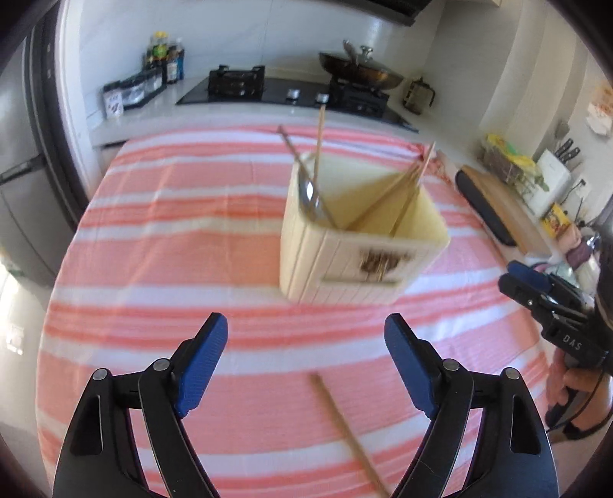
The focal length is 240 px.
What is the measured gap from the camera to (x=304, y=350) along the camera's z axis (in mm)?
238

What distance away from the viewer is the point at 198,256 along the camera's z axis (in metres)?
0.28

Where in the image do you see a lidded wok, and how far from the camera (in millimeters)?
[360,73], 554 millimeters

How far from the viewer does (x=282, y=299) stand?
0.27 metres

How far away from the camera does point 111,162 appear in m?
0.38

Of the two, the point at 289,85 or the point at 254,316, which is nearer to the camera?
the point at 254,316

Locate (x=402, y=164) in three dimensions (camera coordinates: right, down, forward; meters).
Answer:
(0.259, -0.235, 0.556)

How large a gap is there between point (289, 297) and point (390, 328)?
0.555 ft

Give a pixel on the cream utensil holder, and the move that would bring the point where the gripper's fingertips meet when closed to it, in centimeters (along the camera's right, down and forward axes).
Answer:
[360, 245], offset (4.6, -4.1, 5.7)

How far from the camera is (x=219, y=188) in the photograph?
0.36m

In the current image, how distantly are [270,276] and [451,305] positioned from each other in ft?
0.90

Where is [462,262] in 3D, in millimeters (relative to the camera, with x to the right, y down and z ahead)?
(293, 17, 370)

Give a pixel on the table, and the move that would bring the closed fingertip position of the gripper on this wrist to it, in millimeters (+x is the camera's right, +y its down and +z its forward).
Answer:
(172,245), offset (-175, -45, 150)

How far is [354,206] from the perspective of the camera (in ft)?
0.97

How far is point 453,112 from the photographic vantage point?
0.71 meters

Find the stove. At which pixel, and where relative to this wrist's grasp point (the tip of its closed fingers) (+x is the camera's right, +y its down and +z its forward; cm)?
(291, 90), offset (-3.6, -49.1, 41.9)

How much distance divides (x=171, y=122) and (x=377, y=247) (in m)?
0.54

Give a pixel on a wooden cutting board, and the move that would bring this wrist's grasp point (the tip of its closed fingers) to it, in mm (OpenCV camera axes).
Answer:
(502, 207), offset (493, -150, 297)

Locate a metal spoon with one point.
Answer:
(308, 192)

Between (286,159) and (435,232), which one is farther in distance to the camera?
(286,159)

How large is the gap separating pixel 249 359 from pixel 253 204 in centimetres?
22.7

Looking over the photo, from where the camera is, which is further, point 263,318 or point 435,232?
point 263,318

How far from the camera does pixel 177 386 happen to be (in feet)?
0.20
